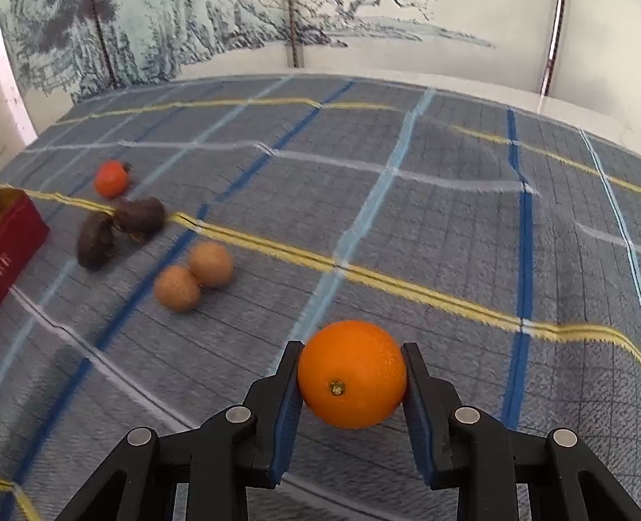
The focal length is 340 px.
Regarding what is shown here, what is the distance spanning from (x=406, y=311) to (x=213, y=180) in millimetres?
184

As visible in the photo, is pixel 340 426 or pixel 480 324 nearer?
pixel 340 426

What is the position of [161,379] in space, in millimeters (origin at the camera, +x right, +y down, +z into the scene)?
(-80, 59, 146)

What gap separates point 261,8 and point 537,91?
1.820 feet

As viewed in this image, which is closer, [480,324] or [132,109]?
[480,324]

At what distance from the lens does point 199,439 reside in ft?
0.224

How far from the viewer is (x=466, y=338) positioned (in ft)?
0.482

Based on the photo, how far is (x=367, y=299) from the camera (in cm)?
16.9

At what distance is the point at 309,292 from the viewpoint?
176 mm

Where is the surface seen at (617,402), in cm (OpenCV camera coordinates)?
(14.5, 7.1, 10.5)

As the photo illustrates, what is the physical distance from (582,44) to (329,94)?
0.489 m

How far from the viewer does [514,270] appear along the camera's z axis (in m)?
0.170

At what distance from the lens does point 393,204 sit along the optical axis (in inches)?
8.65

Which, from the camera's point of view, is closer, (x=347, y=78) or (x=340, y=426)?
(x=340, y=426)

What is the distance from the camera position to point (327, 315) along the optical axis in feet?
0.541

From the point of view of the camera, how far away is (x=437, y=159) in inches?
10.07

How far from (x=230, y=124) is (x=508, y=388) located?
0.347m

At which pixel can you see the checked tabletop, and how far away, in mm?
(594, 276), 151 mm
